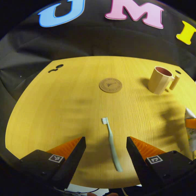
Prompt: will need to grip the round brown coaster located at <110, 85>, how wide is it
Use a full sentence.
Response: The round brown coaster located at <110, 85> measures 101 millimeters across.

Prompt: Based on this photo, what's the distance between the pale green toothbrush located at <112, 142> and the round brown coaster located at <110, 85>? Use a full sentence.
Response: The pale green toothbrush located at <112, 142> and the round brown coaster located at <110, 85> sit about 259 millimeters from each other.

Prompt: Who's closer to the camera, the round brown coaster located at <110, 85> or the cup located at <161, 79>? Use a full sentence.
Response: Between the round brown coaster located at <110, 85> and the cup located at <161, 79>, the lens is nearest to the cup.

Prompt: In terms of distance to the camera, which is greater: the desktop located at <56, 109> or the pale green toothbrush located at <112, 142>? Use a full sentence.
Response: Ranking the desktop located at <56, 109> and the pale green toothbrush located at <112, 142> by depth, the farther comes out as the desktop.

